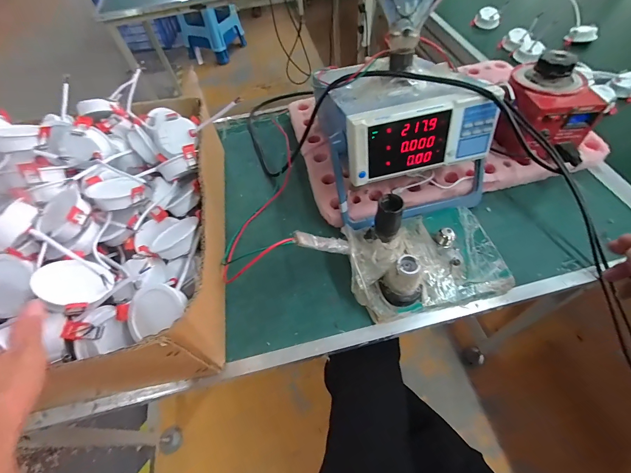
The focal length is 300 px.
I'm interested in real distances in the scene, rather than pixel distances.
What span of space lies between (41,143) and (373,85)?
0.484 meters

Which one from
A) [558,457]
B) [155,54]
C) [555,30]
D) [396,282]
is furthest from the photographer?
[155,54]

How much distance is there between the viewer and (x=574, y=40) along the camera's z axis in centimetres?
83.0

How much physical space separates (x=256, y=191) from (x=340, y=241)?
0.246 m

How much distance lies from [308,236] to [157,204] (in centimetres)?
22.7

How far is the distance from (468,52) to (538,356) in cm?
112.5

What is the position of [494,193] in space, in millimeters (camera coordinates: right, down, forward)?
(326, -78, 535)

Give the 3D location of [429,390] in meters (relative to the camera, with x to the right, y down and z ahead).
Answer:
(0.403, 0.543, 1.037)

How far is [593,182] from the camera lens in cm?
53.1

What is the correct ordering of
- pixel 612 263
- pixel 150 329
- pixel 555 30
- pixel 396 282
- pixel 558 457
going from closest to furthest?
pixel 150 329 → pixel 396 282 → pixel 612 263 → pixel 555 30 → pixel 558 457

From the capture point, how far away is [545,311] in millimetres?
1052

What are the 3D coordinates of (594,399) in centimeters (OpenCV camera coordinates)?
(101.1, 59.3, 105.5)

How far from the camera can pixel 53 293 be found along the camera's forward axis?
12.67 inches

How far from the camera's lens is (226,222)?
545 millimetres

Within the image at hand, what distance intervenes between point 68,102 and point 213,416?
99.0 centimetres

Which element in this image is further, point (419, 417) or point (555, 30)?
point (555, 30)

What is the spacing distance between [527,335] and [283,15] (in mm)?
1668

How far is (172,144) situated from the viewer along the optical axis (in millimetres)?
467

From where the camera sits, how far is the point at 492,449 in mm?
933

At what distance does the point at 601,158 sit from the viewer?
53.8 centimetres

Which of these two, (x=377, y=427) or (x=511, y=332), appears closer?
(x=377, y=427)

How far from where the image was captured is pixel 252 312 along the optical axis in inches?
17.55

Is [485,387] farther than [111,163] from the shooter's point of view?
Yes
